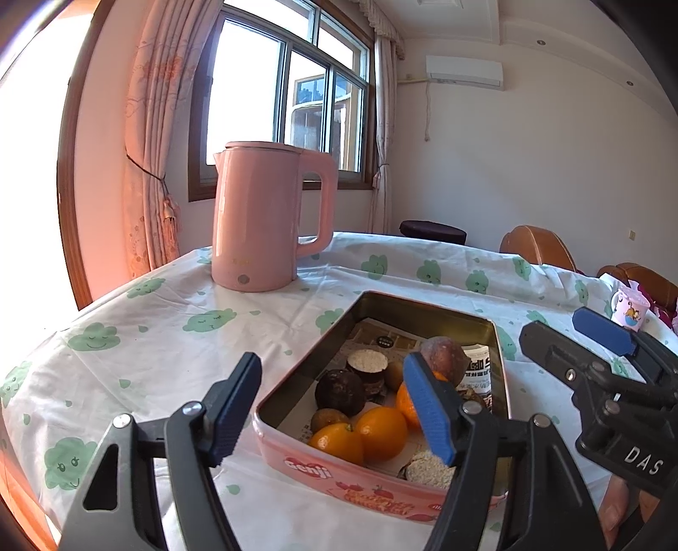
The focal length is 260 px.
distance camera to the pink tin at [321, 470] - 110 mm.
larger camera distance the dark stool at [432, 231] or the cloud-patterned tablecloth at [148, 339] - The dark stool.
the tall pink kettle at [262, 220] or the dark round fruit at [339, 392] in front - The dark round fruit.
proximity winner the spot at [505, 308] vs the brownish round fruit at [445, 358] - The brownish round fruit at [445, 358].
depth at the spot at [517, 308] - 359 mm.
the spot at [136, 295] observed depth - 269 mm.
greater camera distance (the spot at [205, 201], the spot at [455, 165]) - The spot at [455, 165].
3D distance between the dark stool at [432, 231] and the pink tin at [321, 470] - 2089 mm.
